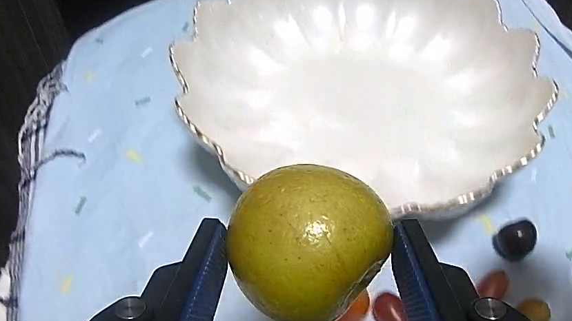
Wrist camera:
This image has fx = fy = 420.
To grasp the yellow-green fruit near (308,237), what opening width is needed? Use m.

0.041

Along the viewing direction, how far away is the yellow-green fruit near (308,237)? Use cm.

10.0

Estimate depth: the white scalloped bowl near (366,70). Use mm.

367

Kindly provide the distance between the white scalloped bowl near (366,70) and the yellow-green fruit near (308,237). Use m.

0.281

